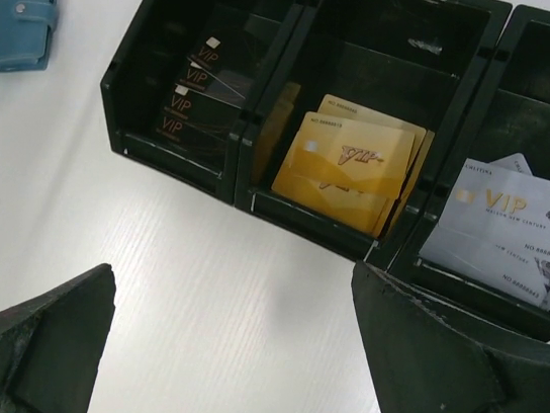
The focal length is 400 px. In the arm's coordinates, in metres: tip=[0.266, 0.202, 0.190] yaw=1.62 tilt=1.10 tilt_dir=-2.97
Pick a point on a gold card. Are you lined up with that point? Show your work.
Gold card: pixel (360, 156)
Where the gripper would land, going straight down: (288, 288)
Offset right in the image ~ 0.060 m
Offset up in the image ~ 0.102 m
Image right, in the arm's axes = (cos(yaw), sin(yaw)) = (cos(1.62), sin(1.62)) = (-0.049, 0.999)
Image up, in the arm's axes = (-sin(yaw), cos(yaw)) = (-0.999, -0.049)
Move = offset right * image right + offset up * image up = 0.060 * (-0.049, 0.999) + 0.102 * (-0.999, -0.049) = (-0.105, 0.055) m
Target = tip + move = (0.266, 0.202) + (-0.105, 0.055) = (0.161, 0.257) m
Distance to move = sqrt((-0.105)**2 + 0.055**2) = 0.119 m
Lined up (within 0.02 m)? 0.119 >= 0.02, so no
